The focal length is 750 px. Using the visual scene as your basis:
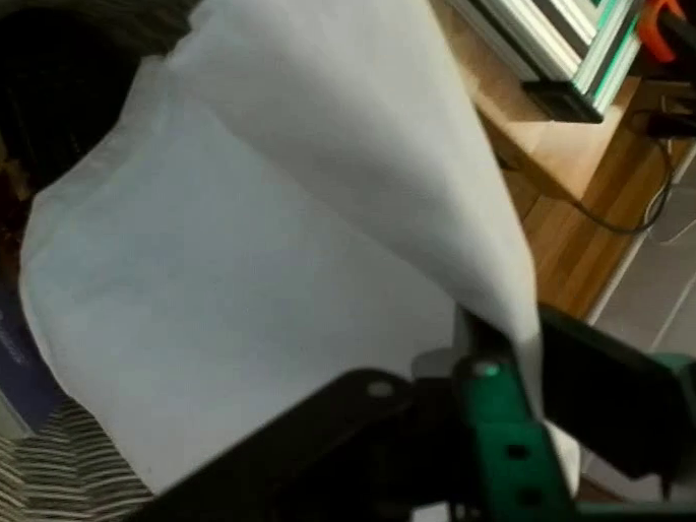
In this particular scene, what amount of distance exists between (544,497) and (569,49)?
359mm

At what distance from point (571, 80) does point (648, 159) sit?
1.31 m

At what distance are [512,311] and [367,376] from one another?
0.04 meters

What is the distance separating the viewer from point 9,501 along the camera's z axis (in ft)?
1.14

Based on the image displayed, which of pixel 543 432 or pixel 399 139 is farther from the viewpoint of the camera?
pixel 399 139

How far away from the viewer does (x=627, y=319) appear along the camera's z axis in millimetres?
1525

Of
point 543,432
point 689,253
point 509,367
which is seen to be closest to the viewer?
point 543,432

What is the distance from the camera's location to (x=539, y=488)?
90 millimetres

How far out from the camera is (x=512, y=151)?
1.516 ft

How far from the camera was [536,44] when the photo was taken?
39.1 cm

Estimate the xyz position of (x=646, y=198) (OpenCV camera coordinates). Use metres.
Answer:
(0.657, -0.138, 1.623)

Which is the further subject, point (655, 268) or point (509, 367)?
point (655, 268)

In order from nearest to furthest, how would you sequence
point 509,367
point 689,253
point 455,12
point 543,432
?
point 543,432 < point 509,367 < point 455,12 < point 689,253

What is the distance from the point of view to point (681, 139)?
1.56m

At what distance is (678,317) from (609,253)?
223mm

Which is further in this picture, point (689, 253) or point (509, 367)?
point (689, 253)

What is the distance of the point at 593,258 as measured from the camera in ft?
5.22

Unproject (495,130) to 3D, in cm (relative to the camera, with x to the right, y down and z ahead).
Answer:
(8.8, -7.8, 44.3)

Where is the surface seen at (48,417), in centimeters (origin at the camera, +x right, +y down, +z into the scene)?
(-15.9, 8.3, 40.1)

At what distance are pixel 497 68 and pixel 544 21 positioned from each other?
0.04m

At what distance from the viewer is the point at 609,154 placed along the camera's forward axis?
60.81 inches

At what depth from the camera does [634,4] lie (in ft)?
1.38

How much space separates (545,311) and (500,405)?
0.04 metres
